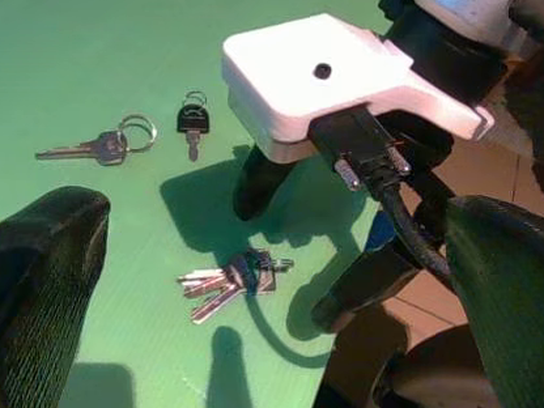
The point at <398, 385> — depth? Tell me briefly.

52.9 cm or so.

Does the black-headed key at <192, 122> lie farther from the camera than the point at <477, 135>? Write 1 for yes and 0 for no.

1

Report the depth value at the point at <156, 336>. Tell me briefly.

Looks like 26.0 cm.

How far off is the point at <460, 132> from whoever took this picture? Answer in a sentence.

It's about 19.8 cm away.

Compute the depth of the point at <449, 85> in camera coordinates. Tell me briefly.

Looks like 19.9 cm.

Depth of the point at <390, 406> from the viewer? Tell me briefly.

Close to 55.3 cm.

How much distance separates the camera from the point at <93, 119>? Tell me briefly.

Looks like 32.0 cm.

